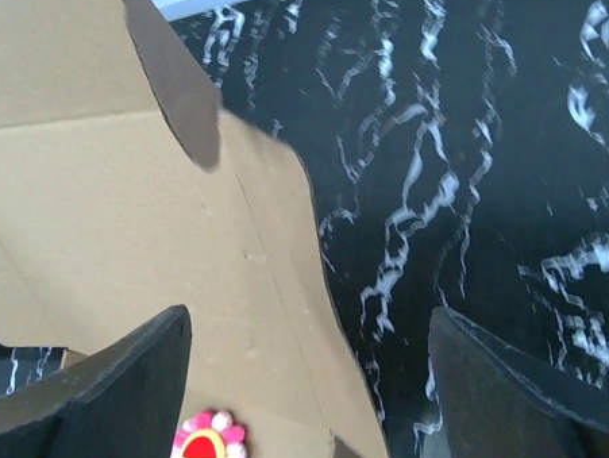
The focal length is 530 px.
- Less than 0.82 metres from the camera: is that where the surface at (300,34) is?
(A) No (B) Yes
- (B)
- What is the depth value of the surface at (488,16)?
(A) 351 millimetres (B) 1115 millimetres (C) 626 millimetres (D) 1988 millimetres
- (A)
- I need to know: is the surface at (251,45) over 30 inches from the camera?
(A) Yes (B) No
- (B)
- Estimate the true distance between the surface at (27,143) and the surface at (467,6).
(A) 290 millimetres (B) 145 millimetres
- (A)
